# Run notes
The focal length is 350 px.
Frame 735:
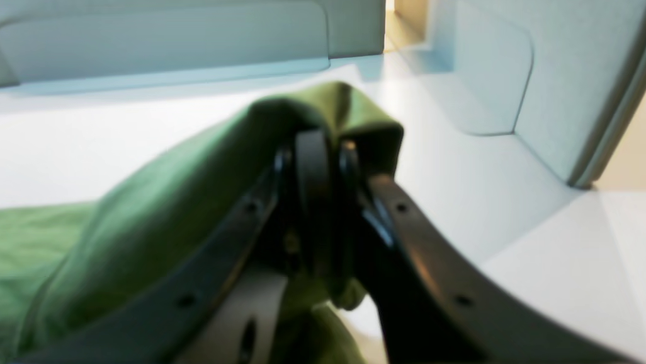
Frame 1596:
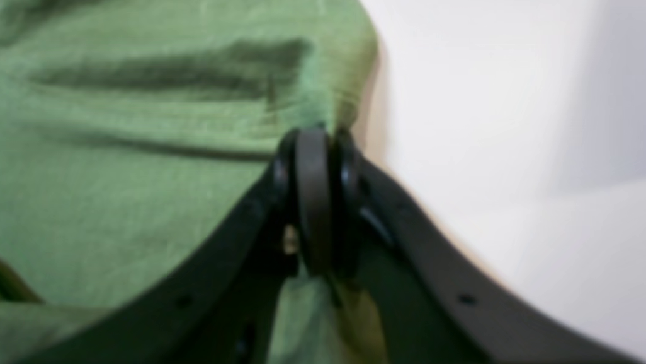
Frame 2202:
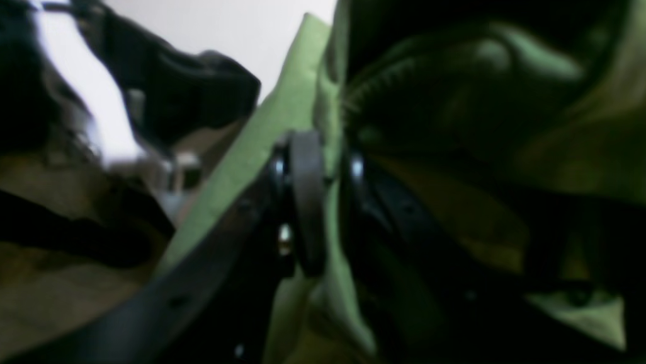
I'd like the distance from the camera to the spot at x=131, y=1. 24.6 centimeters
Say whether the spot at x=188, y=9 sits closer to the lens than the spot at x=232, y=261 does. nope
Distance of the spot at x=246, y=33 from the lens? 22.7 centimeters
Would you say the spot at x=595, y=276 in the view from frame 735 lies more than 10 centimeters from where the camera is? yep
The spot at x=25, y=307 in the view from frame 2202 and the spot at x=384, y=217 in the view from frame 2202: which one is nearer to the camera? the spot at x=384, y=217 in the view from frame 2202
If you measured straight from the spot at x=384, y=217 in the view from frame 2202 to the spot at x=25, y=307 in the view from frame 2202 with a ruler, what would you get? 150.5 centimeters
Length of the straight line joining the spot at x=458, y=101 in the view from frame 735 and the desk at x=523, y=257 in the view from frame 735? 26.7 centimeters
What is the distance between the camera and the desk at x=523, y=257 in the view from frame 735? 25.3 centimeters
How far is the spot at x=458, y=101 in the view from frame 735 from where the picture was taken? 46.0 centimeters
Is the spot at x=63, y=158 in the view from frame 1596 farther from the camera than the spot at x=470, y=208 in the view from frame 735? nope
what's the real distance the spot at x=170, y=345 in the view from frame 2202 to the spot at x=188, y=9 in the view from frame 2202 24.6 centimeters
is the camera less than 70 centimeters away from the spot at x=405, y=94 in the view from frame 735 yep
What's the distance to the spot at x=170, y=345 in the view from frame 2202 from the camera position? 4.9 centimeters
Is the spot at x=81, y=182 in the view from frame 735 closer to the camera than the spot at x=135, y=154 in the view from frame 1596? nope
